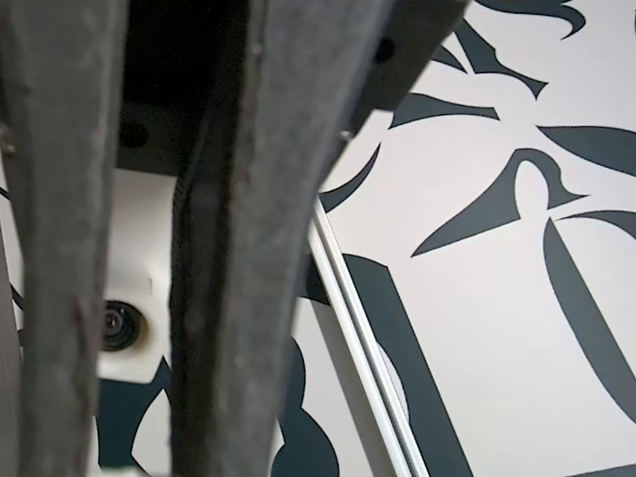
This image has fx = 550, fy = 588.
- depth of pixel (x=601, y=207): 0.708 m
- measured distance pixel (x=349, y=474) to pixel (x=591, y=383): 0.249 m
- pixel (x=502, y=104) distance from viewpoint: 0.732 m
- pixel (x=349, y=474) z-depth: 0.657 m
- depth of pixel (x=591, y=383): 0.673 m
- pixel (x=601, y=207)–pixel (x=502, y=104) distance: 0.140 m
